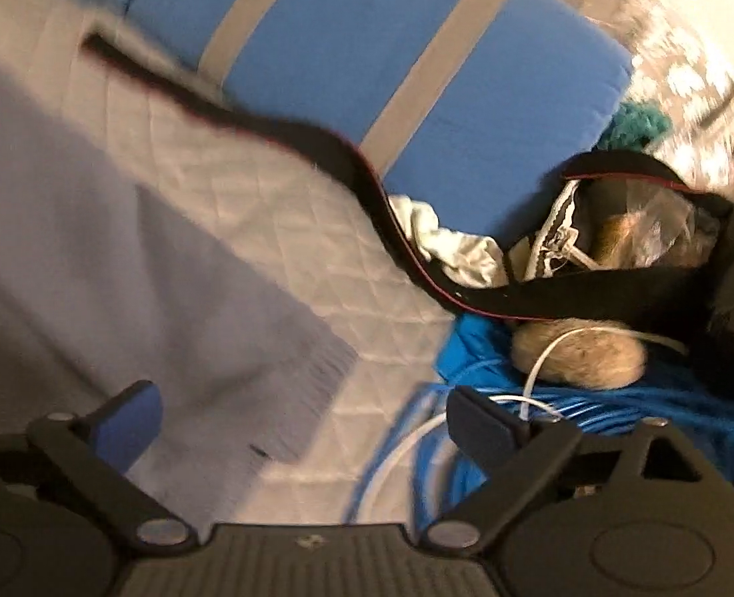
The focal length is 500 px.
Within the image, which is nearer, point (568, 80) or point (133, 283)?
point (133, 283)

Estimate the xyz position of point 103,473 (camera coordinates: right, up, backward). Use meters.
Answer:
(-0.040, -0.028, -0.066)

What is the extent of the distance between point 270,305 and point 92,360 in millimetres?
121

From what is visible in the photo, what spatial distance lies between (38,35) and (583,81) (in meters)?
0.614

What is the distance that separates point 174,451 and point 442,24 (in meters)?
0.473

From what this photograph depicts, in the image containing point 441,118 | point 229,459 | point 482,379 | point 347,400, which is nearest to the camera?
point 229,459

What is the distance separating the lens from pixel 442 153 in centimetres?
49.8

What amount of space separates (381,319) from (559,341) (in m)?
0.154

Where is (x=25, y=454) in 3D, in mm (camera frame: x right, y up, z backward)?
(-59, -29, -69)

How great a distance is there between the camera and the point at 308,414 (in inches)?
10.53

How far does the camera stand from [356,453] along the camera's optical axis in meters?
0.309

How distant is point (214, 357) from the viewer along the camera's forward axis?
10.37 inches

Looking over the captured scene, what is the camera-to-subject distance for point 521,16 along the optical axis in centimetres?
45.8

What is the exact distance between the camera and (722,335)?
31.8 centimetres

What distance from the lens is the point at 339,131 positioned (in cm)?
50.8

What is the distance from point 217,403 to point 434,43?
0.421 m

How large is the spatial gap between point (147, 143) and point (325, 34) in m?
0.227

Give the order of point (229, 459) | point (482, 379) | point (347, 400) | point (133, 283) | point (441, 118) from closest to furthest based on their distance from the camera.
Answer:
point (229, 459), point (133, 283), point (347, 400), point (482, 379), point (441, 118)

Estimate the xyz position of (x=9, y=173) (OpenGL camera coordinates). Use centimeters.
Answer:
(-22.7, 7.8, -25.0)

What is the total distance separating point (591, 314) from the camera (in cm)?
40.9

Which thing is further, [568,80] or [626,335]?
[568,80]

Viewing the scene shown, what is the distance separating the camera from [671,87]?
530 millimetres

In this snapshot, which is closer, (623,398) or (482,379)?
(623,398)
